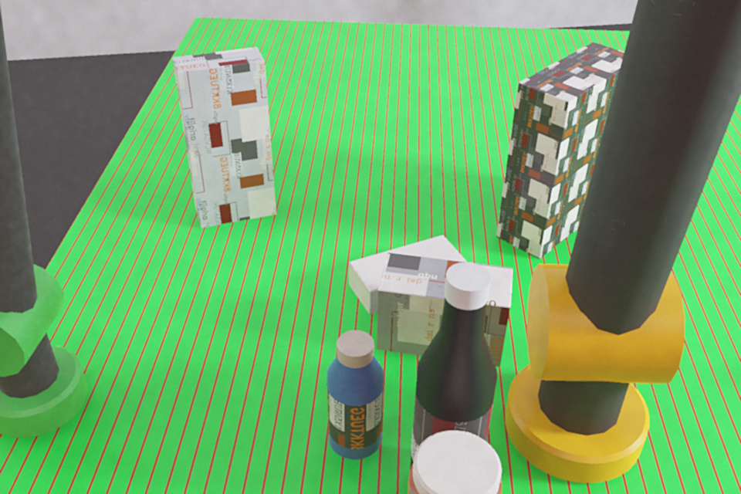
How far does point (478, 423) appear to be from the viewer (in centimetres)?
58.0

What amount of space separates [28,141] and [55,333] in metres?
1.811

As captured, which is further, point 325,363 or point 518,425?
point 325,363

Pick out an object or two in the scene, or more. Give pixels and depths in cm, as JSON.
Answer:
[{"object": "box", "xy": [555, 147], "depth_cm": 82.0}]

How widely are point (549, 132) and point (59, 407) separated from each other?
0.548m

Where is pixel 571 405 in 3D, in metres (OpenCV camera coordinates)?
(0.168, 0.132, 0.649)

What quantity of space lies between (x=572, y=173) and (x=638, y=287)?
33.7cm

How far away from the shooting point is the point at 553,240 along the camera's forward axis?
3.003 ft

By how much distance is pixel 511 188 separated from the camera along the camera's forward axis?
88.9cm

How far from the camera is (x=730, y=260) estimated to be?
2.993 ft

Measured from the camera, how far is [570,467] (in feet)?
2.148

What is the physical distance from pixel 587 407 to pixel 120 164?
71.1 cm

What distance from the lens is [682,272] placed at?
89.4 cm

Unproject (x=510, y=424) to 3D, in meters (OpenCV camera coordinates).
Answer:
(0.125, 0.159, 0.694)

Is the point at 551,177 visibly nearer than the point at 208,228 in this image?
Yes

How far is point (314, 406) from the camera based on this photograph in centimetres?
73.1

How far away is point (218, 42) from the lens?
1382mm

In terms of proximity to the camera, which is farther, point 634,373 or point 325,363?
point 325,363
